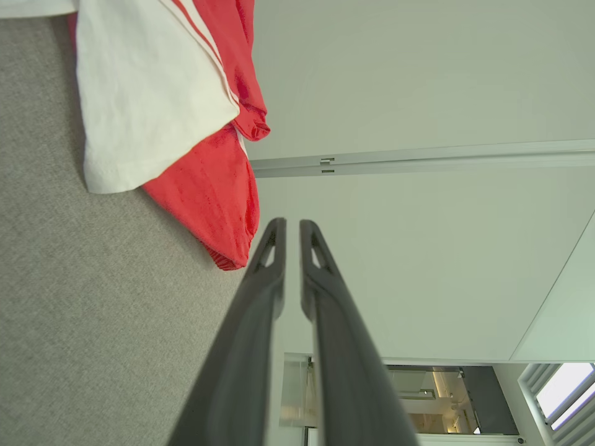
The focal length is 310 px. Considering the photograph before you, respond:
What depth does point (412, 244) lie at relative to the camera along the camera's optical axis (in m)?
0.895

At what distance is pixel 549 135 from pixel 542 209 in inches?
8.08

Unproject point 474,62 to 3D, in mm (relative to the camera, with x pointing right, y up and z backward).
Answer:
(350, 318, -594)

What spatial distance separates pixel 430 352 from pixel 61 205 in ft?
4.350

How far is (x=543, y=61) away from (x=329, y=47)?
0.415 meters

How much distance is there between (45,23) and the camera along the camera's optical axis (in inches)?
4.53

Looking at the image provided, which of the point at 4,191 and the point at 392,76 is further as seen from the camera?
the point at 392,76

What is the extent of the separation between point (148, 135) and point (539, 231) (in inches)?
38.48

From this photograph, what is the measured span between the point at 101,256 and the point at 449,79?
2.286ft

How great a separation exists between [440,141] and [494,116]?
114mm

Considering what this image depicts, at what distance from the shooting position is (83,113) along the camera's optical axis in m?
0.130

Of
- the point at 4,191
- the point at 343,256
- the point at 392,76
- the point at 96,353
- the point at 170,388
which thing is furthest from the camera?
the point at 343,256

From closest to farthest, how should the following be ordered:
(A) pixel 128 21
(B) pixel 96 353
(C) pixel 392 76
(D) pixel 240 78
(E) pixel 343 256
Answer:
(A) pixel 128 21, (B) pixel 96 353, (D) pixel 240 78, (C) pixel 392 76, (E) pixel 343 256

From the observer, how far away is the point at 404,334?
115.5cm

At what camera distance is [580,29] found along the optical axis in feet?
1.765

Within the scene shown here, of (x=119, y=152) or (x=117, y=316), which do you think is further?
(x=117, y=316)

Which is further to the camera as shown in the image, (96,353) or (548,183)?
(548,183)

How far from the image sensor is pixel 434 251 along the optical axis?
898 mm

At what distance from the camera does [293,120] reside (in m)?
0.700

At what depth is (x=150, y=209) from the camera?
19.0 cm

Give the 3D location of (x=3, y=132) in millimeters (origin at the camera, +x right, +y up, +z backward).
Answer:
(-113, 35, -104)

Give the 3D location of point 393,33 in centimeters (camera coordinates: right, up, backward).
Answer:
(18.7, 36.7, -57.5)

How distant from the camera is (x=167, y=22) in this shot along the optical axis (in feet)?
0.475
